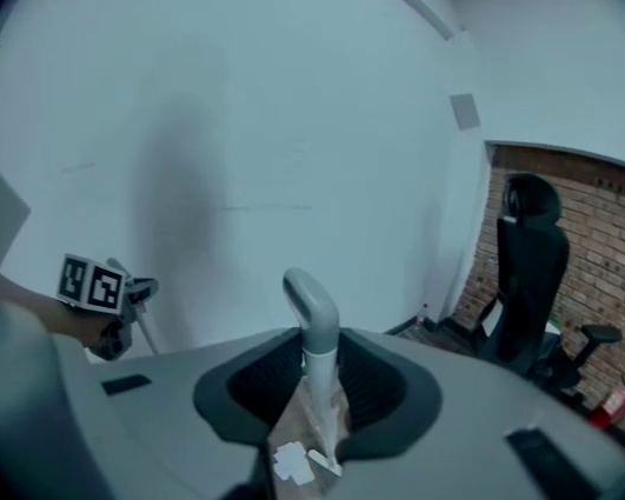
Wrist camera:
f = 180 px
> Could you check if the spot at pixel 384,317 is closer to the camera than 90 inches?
yep
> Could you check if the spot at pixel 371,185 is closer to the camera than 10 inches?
nope
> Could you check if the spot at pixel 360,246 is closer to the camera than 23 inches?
nope
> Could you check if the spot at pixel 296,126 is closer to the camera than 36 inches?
yep
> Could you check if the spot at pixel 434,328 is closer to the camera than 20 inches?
nope
